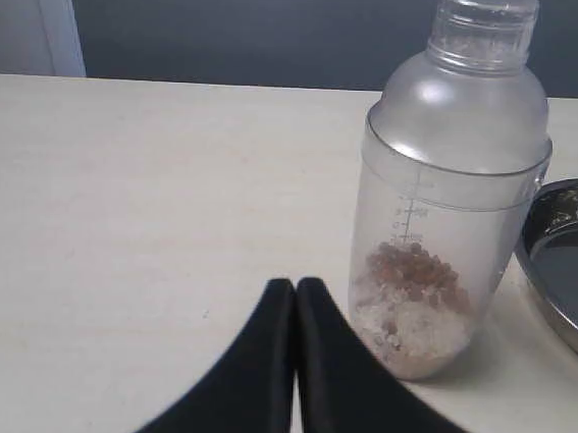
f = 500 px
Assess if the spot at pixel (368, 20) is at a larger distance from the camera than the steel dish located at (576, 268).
yes
